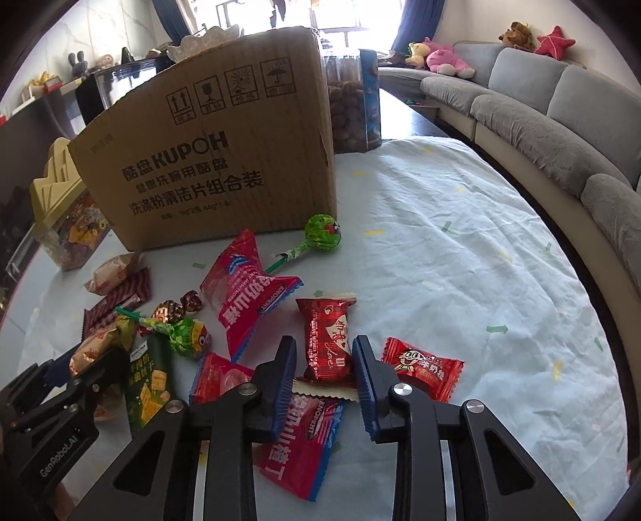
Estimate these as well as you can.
Q: Tell me how far into the scene the spot at (x=315, y=464) sits, measured from the camera. Report lengths in mm.
A: 84 mm
Q: How far back from the lens is the spot at (x=465, y=96)? Report lengths in mm.
A: 820 mm
Q: What is the depth value of the spot at (x=142, y=280)? Report lengths in mm.
A: 177 mm
Q: Does the spot at (x=302, y=270) lie farther from the camera than the spot at (x=205, y=392)? Return a boolean.
A: True
Q: Tell me how far into the scene the spot at (x=372, y=382) sits, measured from the camera. Report lengths in mm.
A: 82 mm
Q: Find the real distance, not the image one, between the spot at (x=142, y=280) and the spot at (x=205, y=392). Report lengths in mm.
A: 136 mm
Q: Between the spot at (x=465, y=96) and the spot at (x=372, y=382), how far is it? Report lengths in mm.
A: 1356 mm
Q: Given 77 mm, is the spot at (x=231, y=179) nearer the camera than that? Return a boolean.
A: False
